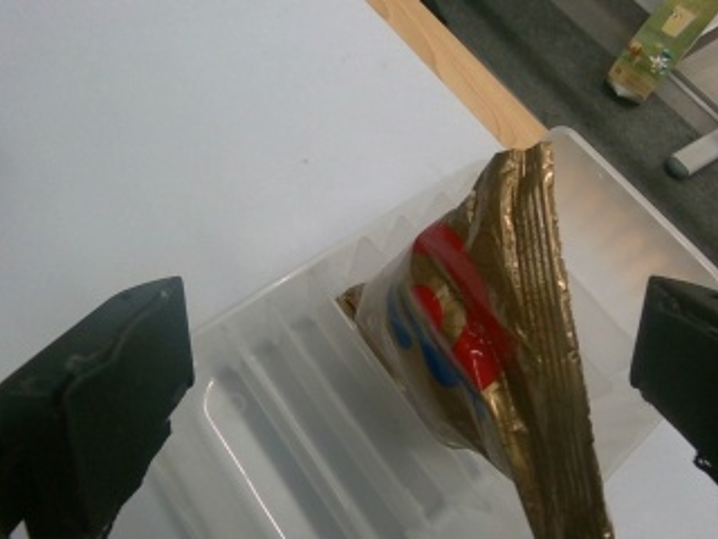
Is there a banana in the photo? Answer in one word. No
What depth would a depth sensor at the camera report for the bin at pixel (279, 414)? approx. 25.7 centimeters
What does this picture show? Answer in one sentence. A shiny gold packet with red and blue markings sits in a clear plastic container on a white tabletop, between two dark gripper fingers.
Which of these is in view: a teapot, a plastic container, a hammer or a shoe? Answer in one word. Container
